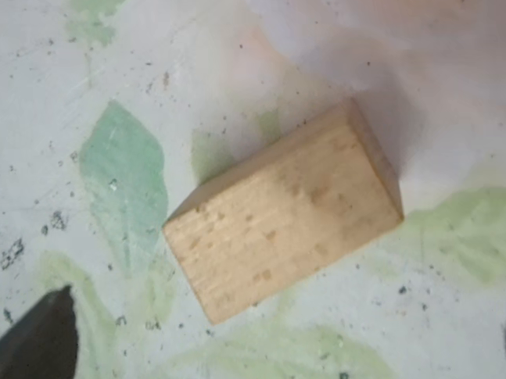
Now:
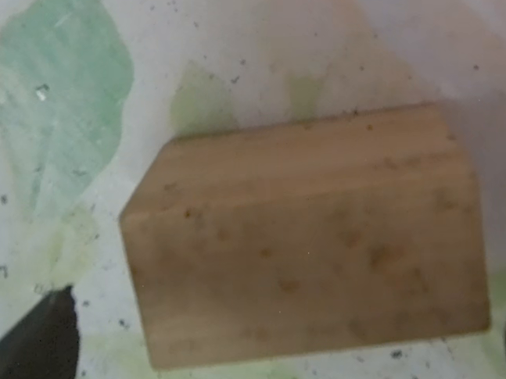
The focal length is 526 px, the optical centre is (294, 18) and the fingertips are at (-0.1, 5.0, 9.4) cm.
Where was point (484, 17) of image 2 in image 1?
[359, 29]
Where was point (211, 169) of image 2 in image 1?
[214, 186]
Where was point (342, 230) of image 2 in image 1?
[287, 186]
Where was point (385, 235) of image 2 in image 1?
[313, 180]
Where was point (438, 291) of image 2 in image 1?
[359, 205]
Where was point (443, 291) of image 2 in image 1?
[362, 203]
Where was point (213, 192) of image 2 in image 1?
[211, 194]
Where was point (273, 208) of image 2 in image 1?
[243, 188]
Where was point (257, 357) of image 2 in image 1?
[270, 294]
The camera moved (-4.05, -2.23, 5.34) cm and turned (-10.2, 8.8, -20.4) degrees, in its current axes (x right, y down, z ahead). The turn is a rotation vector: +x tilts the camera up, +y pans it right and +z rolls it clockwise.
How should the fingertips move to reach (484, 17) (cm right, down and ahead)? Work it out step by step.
Same point in image 1: (359, 29)
Lens distortion: small
Without the rotation = (359, 29) rotated by (10.2, -8.8, 20.4) degrees = (288, -55)
Shift in x = 288 - 484 = -196 px
Pixels from centre = 288 - 294 = -6 px
Depth = (focal length · move right - pixels from centre · move ahead) / shift = (526 · (-4.05) - (-6) · 5.34) / (-196) = (-2130.3 - (-32.04)) / (-196) = -2098.26 / (-196) = 10.7 cm
Right of the camera = (x - centre x) · depth / focal length = (484 - 294) · 10.7 / 526 = 3.9 cm
Down from the camera = (y - centre y) · depth / focal length = (17 - 18) · 10.7 / 526 = 0.0 cm
From the fingertips = (right, down, depth) - fingertips = (3.9, 0.0, 10.7) - (-0.1, 5.0, 9.4) = (4.0, -5.0, 1.3) cm
Is that point where the fingertips would close? no
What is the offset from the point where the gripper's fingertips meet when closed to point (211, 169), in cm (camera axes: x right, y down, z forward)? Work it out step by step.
Same point in image 1: (214, 186)
Lens distortion: small
Without the rotation = (214, 186) rotated by (10.2, -8.8, 20.4) degrees = (96, 42)
Shift in y = 42 - 169 = -127 px
Pixels from centre = 42 - 18 = 24 px
Depth = (focal length · move down - pixels from centre · move ahead) / shift = (526 · (-2.23) - 24 · 5.34) / (-127) = (-1172.98 - 128.16) / (-127) = -1301.14 / (-127) = 10.2 cm
Right of the camera ≈ -1.6 cm
Down from the camera ≈ 2.7 cm
From the fingertips = (right, down, depth) - fingertips = (-1.6, 2.7, 10.2) - (-0.1, 5.0, 9.4) = (-1.5, -2.3, 0.8) cm
Is that point where the fingertips would close? no
